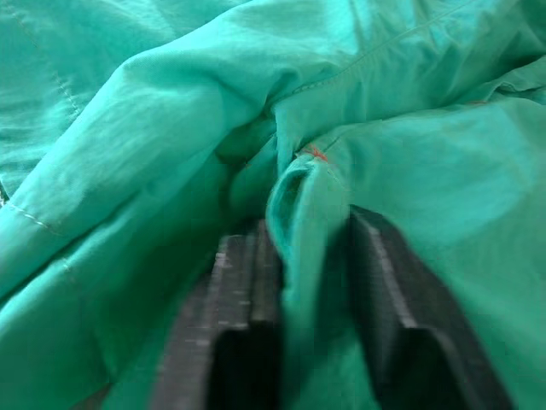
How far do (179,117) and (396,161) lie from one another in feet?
0.232

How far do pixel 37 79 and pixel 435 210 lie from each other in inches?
4.80

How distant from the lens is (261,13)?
104 mm

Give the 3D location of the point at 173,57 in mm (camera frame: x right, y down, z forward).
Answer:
(-24, -35, 81)

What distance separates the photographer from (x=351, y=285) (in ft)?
0.273

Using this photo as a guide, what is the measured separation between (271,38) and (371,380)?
0.295ft

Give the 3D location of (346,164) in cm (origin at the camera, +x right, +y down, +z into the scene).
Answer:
(2.2, -1.1, 10.0)

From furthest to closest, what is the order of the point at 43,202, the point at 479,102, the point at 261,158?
1. the point at 479,102
2. the point at 261,158
3. the point at 43,202

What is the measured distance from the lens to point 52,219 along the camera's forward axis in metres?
0.062

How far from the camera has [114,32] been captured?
9.8 centimetres

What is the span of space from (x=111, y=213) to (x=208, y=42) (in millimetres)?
51

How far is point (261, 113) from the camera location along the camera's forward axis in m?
0.094

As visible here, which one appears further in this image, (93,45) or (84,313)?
(93,45)

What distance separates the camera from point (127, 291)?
2.83 inches

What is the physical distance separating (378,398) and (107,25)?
0.390 ft

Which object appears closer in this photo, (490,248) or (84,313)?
(84,313)

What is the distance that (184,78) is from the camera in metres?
0.083

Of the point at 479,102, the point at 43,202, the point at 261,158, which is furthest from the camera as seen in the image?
the point at 479,102

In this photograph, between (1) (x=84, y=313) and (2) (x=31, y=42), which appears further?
(2) (x=31, y=42)

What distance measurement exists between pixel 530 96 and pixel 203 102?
0.516 ft

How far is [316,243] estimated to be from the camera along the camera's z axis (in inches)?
2.87

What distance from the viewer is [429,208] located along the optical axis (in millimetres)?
106

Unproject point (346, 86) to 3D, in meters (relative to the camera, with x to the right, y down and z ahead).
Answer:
(0.023, -0.037, 0.107)
